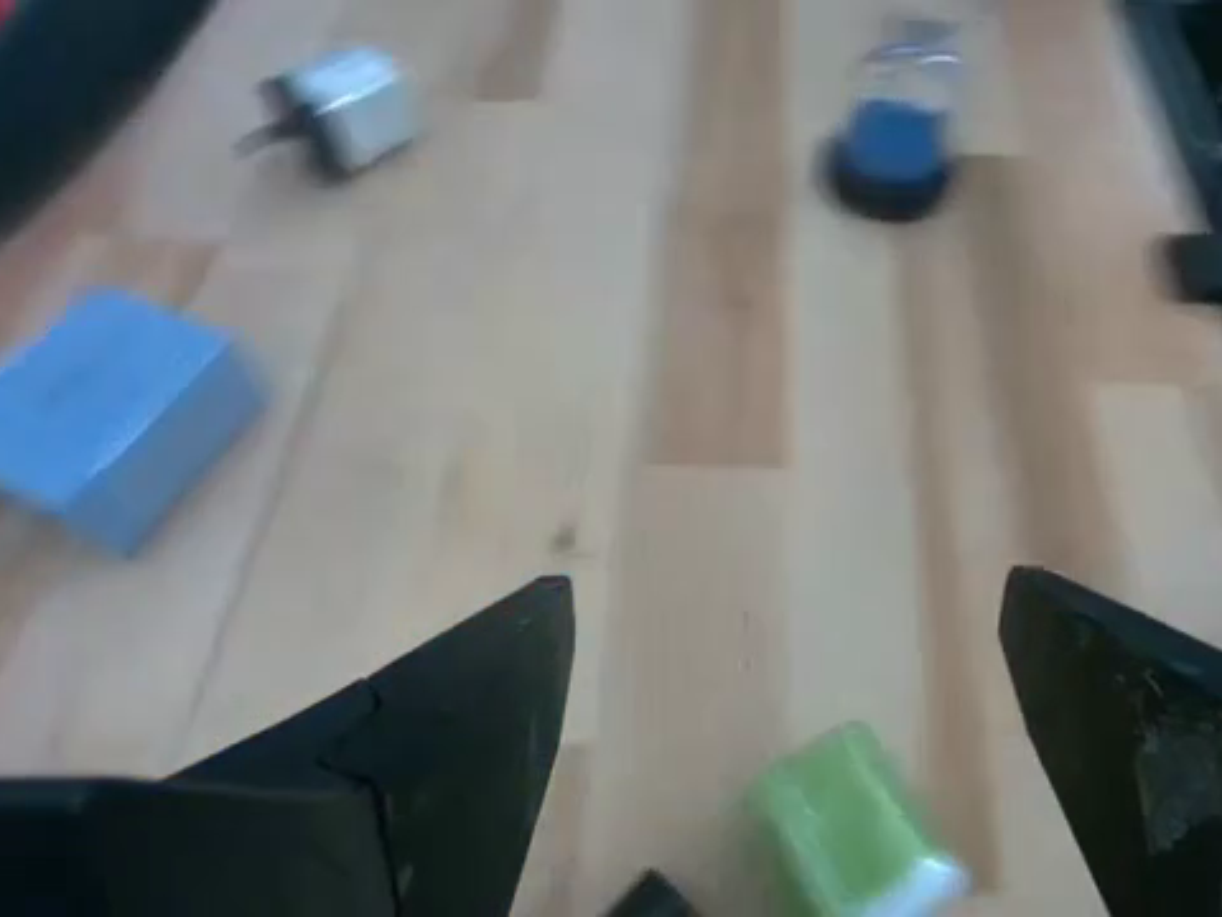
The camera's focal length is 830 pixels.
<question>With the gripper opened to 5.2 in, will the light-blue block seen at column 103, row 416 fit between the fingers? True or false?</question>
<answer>true</answer>
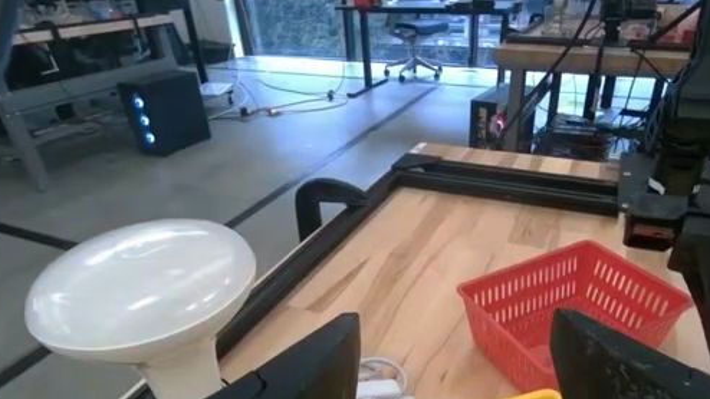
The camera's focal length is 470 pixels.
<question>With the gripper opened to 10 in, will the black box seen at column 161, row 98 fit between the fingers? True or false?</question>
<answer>false</answer>
